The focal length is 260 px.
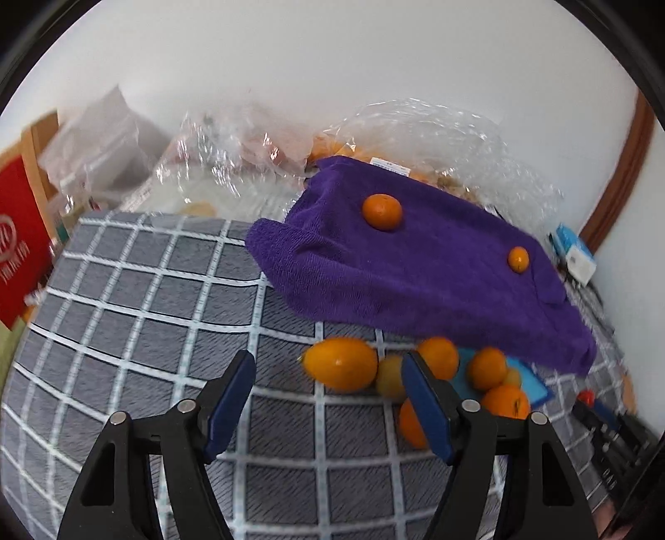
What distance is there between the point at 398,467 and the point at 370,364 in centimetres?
6.7

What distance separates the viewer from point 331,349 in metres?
0.14

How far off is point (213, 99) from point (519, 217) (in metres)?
0.60

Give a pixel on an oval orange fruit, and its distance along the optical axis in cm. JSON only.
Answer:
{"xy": [341, 364], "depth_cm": 13.2}

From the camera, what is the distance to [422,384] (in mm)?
88

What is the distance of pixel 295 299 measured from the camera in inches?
6.36

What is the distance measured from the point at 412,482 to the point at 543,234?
0.52m

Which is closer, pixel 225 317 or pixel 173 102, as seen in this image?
pixel 225 317

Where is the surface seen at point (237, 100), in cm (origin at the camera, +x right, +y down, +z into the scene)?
(-15.7, -32.6, 33.4)

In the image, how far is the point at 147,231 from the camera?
17.9cm

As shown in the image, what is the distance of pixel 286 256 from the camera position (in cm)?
14.7

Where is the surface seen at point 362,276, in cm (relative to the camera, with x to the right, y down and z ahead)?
(2.1, -0.8, 15.5)

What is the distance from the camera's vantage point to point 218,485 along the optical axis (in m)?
0.09

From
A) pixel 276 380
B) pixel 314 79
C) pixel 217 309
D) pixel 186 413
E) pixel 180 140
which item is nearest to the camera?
pixel 186 413

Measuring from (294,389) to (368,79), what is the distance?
1.435ft

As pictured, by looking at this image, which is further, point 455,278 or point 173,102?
point 173,102

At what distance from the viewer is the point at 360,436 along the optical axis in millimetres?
128

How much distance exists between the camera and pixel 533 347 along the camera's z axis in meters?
0.17
